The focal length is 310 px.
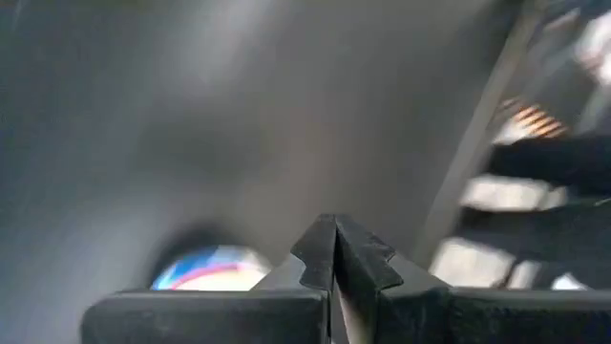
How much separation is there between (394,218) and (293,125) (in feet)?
0.35

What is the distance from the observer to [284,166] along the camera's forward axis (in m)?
0.20

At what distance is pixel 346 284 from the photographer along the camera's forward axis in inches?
3.25

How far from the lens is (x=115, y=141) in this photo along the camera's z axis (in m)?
0.16

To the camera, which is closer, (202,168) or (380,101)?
(202,168)

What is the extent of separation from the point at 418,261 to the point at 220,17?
8.93 inches

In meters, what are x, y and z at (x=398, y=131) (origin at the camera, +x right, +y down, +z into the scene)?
(0.066, -0.032, 0.226)

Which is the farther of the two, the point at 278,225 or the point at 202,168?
the point at 278,225

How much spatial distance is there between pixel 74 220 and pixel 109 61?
8.4cm

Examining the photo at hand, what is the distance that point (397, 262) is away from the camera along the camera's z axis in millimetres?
68

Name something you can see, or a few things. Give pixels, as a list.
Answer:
- pale tin (215, 270)

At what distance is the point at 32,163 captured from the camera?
150 mm

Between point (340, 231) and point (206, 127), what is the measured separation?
0.398 feet

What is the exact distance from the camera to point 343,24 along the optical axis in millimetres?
196

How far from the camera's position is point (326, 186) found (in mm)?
212

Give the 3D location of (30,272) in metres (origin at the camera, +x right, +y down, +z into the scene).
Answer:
(-0.142, 0.050, 0.157)

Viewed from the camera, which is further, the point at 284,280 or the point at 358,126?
the point at 358,126

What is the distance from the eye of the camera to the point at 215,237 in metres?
0.19
